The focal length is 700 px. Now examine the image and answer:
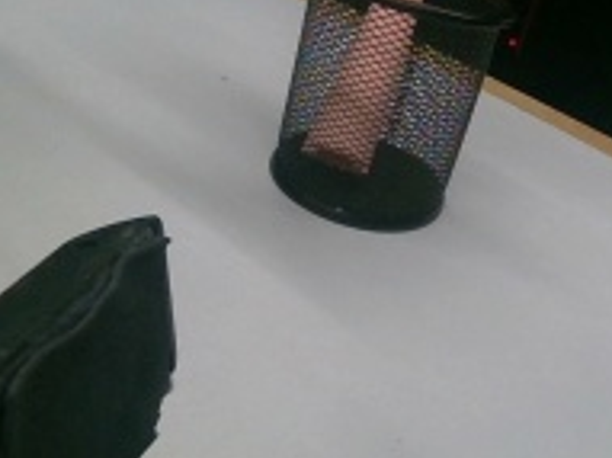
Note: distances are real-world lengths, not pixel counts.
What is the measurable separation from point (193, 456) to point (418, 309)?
0.103 m

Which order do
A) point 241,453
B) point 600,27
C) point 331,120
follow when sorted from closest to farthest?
point 241,453 → point 331,120 → point 600,27

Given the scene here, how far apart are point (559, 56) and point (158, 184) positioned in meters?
1.724

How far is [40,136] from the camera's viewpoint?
1.006 ft

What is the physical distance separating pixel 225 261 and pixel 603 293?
0.538 feet

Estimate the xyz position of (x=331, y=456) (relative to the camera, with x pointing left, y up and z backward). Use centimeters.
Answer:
(-0.8, -6.3, -19.6)

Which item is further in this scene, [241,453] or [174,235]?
[174,235]

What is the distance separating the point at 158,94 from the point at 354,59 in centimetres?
13.7

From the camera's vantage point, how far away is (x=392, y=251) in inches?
11.36

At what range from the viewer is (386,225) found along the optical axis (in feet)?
0.982

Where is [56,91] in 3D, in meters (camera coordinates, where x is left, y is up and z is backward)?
(0.116, 0.065, -0.345)

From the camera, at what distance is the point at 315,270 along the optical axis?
0.875ft

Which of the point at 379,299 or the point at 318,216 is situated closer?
the point at 379,299

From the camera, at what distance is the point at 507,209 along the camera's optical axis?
0.342m

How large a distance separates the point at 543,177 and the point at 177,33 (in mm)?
242

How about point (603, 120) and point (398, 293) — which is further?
point (603, 120)

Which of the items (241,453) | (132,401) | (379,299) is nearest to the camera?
(132,401)

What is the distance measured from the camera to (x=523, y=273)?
29.4 centimetres

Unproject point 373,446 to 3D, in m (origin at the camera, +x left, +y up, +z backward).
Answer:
(-0.020, -0.062, -0.201)

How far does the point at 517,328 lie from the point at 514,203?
0.350 feet

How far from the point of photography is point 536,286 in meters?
0.288

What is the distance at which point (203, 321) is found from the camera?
0.761 ft

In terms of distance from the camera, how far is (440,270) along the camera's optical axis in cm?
28.3
